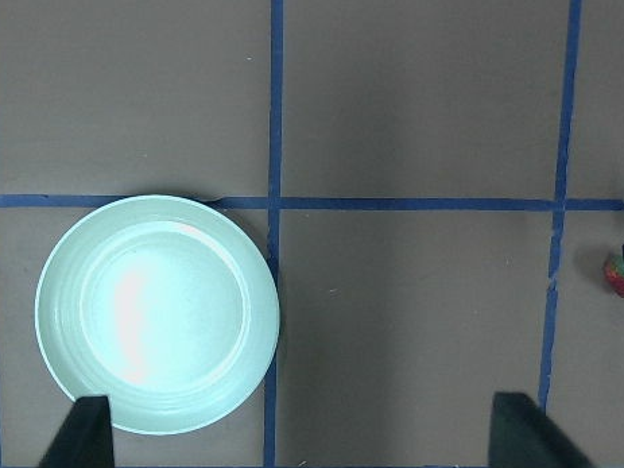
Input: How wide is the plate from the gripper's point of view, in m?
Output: around 0.195 m
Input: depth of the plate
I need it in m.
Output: around 0.525 m
